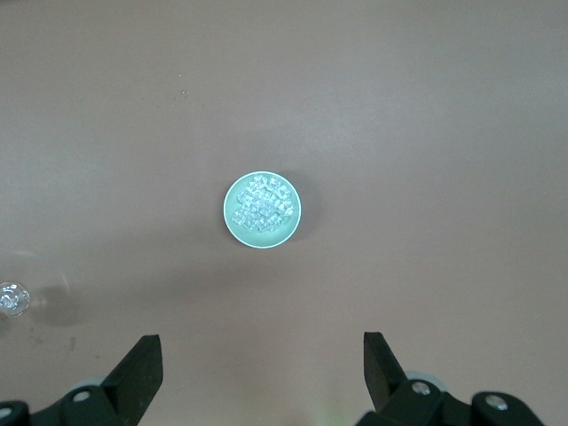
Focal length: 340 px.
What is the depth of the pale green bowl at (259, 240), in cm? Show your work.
True size ≈ 13.3 cm
Opposite edges: (224, 209), (300, 209)
Size in pixels = 300 - 224 = 76 px
Depth = focal length · true size / size in pixels = 340 · 13.3 / 76 = 59.5 cm
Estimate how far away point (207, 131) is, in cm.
62.4
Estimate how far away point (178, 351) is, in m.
0.68
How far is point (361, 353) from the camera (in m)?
0.69
